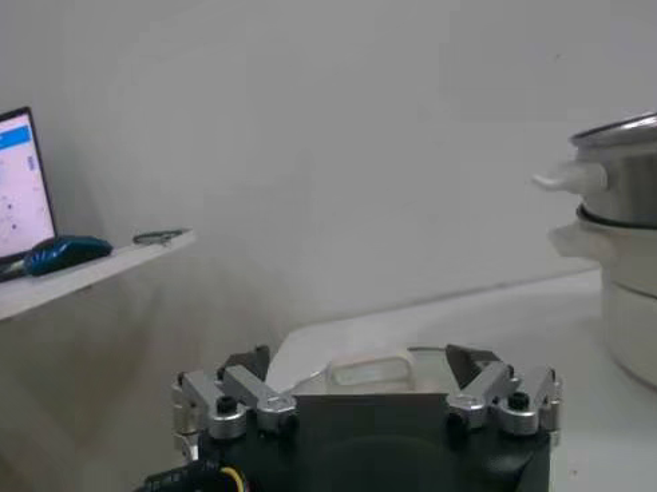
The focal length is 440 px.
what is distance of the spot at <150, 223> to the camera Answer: 0.803 m.
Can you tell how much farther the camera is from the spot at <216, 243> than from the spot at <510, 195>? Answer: 0.107 m.
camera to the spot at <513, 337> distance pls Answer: 0.527 m.
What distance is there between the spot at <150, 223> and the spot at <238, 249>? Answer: 0.173 m.
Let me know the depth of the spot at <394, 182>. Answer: 0.708 m.
